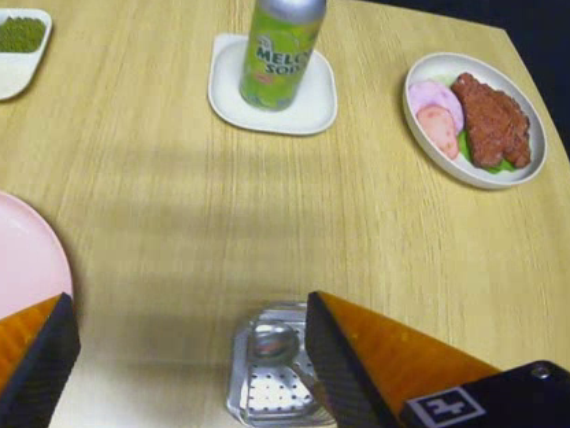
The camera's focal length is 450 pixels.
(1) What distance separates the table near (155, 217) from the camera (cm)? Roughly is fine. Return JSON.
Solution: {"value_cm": 37}
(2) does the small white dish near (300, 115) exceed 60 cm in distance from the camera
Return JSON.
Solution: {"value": false}
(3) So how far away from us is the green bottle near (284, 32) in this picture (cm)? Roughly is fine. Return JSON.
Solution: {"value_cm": 33}
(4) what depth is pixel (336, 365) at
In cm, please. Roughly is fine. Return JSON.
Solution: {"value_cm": 12}
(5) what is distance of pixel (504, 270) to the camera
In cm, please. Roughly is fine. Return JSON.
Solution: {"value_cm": 41}
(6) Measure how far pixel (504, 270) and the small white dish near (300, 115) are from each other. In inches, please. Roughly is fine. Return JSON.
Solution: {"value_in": 11}
